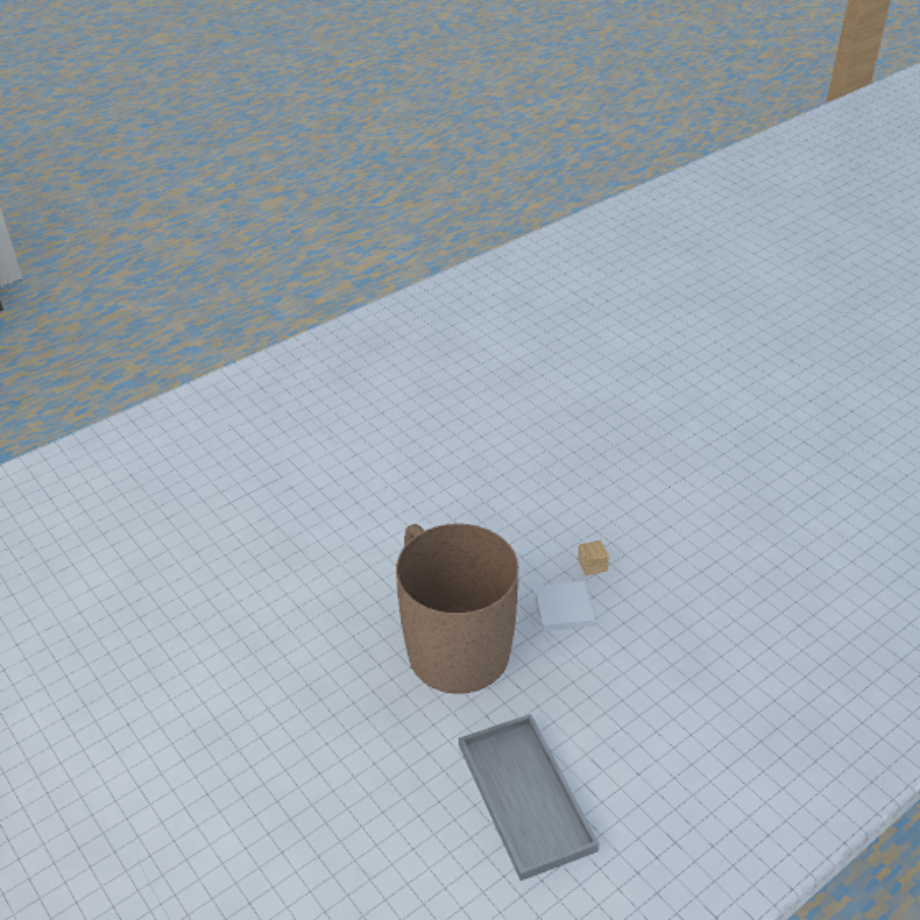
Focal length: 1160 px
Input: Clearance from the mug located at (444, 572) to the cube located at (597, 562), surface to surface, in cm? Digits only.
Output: 9.8
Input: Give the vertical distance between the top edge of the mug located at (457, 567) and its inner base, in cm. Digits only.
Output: 9.9
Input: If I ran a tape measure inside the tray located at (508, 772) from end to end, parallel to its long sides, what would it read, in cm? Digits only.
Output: 11.7
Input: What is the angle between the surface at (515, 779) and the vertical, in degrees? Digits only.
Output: 90
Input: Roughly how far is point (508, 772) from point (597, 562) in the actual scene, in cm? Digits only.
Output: 22.8
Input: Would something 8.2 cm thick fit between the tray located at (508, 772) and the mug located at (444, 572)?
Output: No
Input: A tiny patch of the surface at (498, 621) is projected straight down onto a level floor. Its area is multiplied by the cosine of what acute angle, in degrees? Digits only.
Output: 89
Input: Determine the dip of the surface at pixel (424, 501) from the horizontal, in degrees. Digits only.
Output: 0
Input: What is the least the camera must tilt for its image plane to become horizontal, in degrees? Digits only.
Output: 48
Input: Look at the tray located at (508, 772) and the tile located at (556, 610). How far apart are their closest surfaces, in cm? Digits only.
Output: 9.6
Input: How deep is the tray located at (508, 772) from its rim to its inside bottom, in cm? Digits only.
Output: 0.8
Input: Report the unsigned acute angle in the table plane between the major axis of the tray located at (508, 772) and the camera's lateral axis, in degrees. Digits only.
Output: 69
